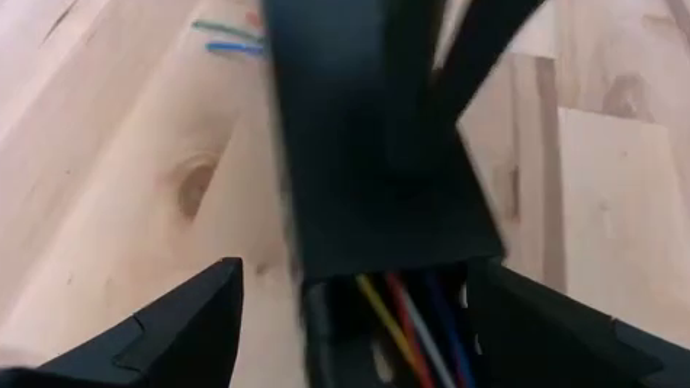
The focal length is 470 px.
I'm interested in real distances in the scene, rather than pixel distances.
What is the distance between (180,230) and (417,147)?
9.2cm

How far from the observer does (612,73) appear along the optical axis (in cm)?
22.3

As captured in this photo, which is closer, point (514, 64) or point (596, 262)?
point (596, 262)

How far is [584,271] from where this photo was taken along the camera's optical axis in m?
0.164

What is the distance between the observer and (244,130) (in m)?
0.188

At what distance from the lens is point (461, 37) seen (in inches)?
3.90

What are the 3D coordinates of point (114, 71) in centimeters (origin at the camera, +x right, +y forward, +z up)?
(-10.1, 20.1, 5.4)

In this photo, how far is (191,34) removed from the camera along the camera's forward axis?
0.218 metres

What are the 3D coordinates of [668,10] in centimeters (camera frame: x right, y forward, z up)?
(16.8, 25.4, 9.5)

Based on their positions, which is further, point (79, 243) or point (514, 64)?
point (514, 64)

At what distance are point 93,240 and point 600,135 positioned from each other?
0.201 m

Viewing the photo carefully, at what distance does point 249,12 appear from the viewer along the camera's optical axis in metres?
0.229

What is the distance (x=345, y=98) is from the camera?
0.132 m

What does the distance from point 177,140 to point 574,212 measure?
0.153 m

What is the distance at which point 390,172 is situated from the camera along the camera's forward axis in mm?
119

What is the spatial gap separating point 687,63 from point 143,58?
0.254 m

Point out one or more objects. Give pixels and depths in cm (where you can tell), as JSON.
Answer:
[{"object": "cables", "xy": [423, 364]}, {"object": "flat black cover", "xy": [358, 125], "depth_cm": 12.8}]

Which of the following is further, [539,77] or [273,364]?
[539,77]
